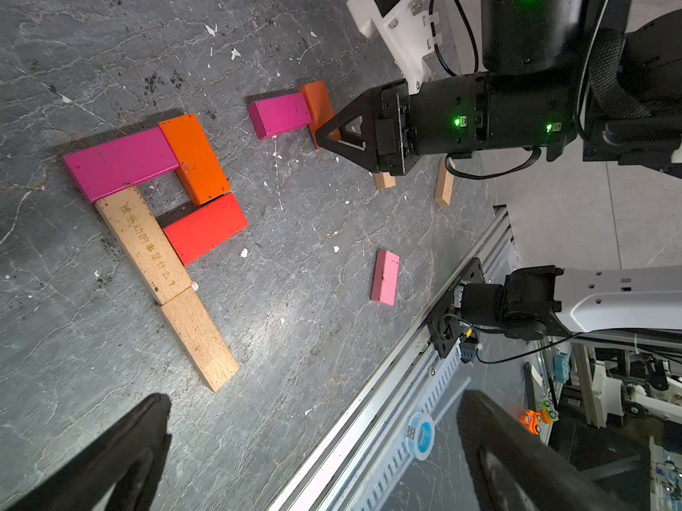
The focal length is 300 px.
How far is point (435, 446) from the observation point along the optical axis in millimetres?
450

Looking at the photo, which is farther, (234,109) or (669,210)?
(669,210)

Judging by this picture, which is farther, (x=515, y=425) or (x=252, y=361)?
(x=252, y=361)

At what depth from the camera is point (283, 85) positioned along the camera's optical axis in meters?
0.286

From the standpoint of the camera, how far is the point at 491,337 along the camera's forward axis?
607mm

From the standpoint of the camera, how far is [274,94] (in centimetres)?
27.8

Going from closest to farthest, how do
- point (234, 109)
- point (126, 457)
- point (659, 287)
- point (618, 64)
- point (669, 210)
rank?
point (126, 457), point (618, 64), point (234, 109), point (659, 287), point (669, 210)

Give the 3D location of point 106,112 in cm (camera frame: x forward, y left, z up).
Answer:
(18.3, 15.7, 8.9)

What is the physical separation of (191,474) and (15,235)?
0.189 meters

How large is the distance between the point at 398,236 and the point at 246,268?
0.228m

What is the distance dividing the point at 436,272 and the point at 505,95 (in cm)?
29.9

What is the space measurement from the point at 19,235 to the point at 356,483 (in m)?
0.362

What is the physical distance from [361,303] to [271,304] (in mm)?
123

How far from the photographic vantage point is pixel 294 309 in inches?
11.31

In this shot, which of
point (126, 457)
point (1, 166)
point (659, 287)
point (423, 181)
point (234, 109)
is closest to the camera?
point (126, 457)

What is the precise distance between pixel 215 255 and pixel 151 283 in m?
0.054

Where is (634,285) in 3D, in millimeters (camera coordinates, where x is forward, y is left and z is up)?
(356, -316, -30)

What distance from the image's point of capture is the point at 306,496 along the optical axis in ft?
0.958

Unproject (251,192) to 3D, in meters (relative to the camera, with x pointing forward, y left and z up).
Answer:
(0.258, 0.080, 0.053)

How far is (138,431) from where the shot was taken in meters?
0.077

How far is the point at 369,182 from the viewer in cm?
37.5

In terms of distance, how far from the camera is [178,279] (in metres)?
0.200

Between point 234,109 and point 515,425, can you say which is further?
point 234,109
